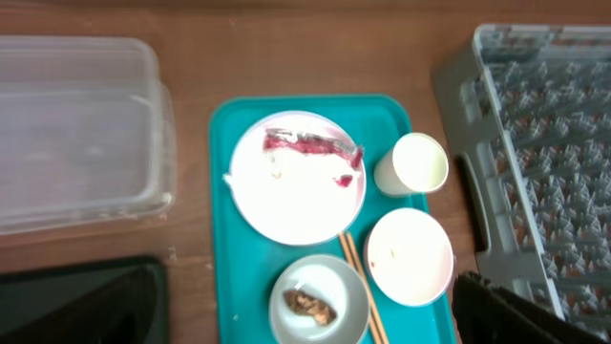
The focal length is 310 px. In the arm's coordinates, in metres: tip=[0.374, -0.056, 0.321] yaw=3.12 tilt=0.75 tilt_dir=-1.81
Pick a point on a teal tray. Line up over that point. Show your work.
Teal tray: pixel (253, 258)
Spot straight below the gripper: (256, 264)
Error right in the image ≈ -0.004 m
Error up in the image ≈ 0.008 m
Image right, in the arm's axes = (cos(yaw), sin(yaw)) = (cos(3.12), sin(3.12)) = (-1.000, 0.022)
Image up, in the arm's axes = (-sin(yaw), cos(yaw)) = (-0.022, -1.000)
Move = error right · image right + error up · image up = -0.004 · (-1.000, 0.022) + 0.008 · (-0.022, -1.000) = (0.004, -0.008) m
Target = tip + move = (0.374, -0.056) + (0.004, -0.008) = (0.378, -0.064) m
Length of the move = √(0.004² + (-0.008)²) = 0.009 m
Lined up to begin with (within 0.02 m)? 0.009 < 0.02, so yes
